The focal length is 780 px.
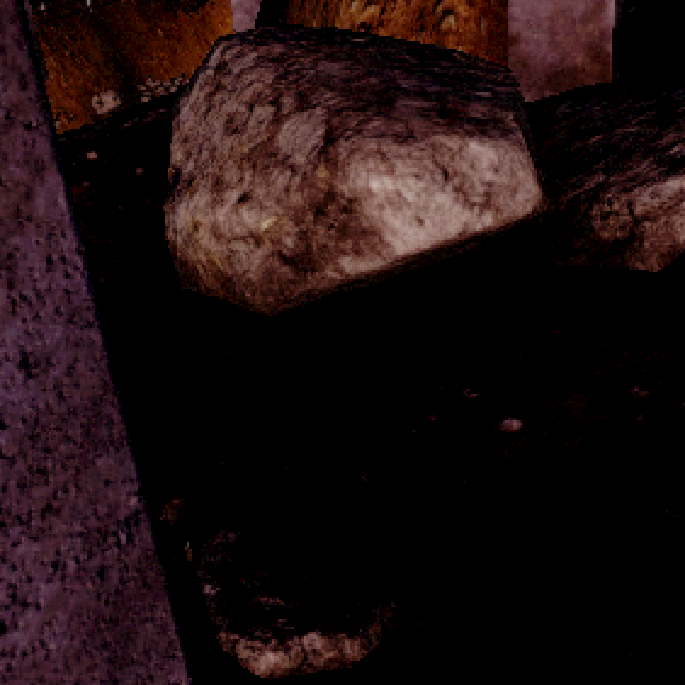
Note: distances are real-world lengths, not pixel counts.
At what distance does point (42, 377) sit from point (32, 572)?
0.15m

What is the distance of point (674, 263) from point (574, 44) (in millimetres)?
2209

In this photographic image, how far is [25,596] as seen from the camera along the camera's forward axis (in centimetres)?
63

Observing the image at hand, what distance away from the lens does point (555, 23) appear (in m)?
4.41

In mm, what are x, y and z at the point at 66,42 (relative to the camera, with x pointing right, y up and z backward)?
(-4082, 4476, -10747)

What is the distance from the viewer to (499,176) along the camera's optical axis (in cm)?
231

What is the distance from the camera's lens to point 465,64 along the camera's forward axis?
9.03ft

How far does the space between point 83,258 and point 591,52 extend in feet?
14.7

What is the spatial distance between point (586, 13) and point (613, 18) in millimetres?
150

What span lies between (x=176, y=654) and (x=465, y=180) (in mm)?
1731

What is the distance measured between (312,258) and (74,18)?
34.5 ft

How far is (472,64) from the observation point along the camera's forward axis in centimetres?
278

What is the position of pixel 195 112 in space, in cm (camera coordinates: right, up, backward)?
(-59, 93, -297)

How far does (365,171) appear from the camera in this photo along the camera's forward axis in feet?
7.36

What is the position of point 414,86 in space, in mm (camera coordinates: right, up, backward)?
(245, 882, -2543)

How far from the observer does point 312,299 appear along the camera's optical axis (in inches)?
114

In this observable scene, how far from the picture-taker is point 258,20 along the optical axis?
10.3m

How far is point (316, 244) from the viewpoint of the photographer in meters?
2.55
